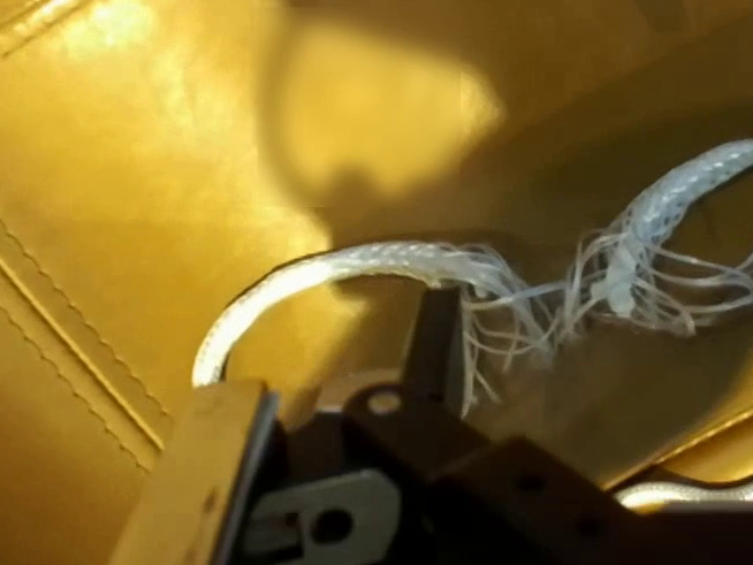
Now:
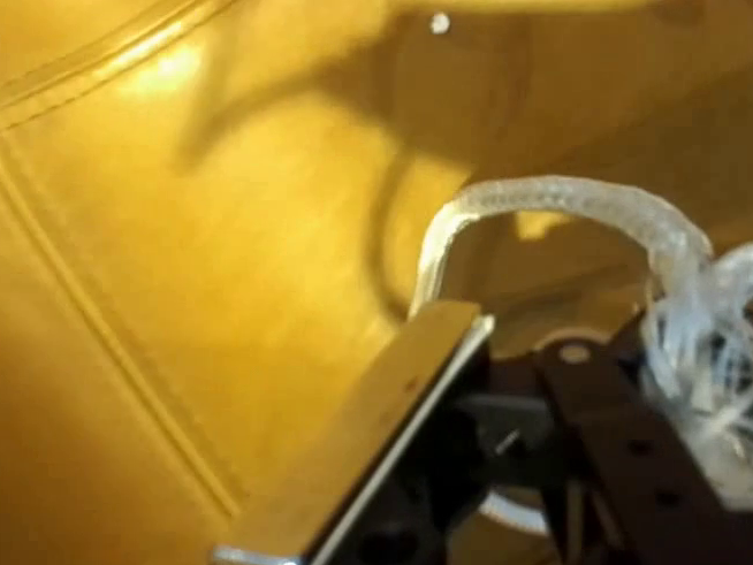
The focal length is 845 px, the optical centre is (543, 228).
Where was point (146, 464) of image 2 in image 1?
[134, 470]
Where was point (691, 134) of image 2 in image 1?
[713, 74]
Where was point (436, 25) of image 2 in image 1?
out of view
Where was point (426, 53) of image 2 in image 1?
out of view
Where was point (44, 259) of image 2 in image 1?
out of view
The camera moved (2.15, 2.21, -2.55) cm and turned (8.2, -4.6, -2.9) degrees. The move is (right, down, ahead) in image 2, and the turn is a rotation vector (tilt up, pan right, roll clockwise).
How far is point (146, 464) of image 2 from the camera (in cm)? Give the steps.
Match in image 1: (134, 470)
Lens distortion: small
With the camera's turn undone = (134, 470) rotated by (-8.2, 4.6, 2.9) degrees = (182, 576)
Disparity in y = 576 - 464 = 112 px
Pixels from centre = 576 - 228 = 348 px
Depth = (focal length * move down - pixels from centre * move ahead) / disparity = (845 * 2.21 - 348 * (-2.55)) / 112 = (1867.45 - (-887.4)) / 112 = 2754.85 / 112 = 24.6 cm
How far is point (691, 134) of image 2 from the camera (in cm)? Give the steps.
Match in image 1: (713, 74)
Lens distortion: small
With the camera's turn undone = (713, 74) rotated by (-8.2, 4.6, 2.9) degrees = (786, 205)
Disparity in x = 786 - 691 = 95 px
Pixels from centre = 786 - 543 = 243 px
Depth = (focal length * move right - pixels from centre * move ahead) / disparity = (845 * 2.15 - 243 * (-2.55)) / 95 = (1816.75 - (-619.65)) / 95 = 2436.4 / 95 = 25.6 cm
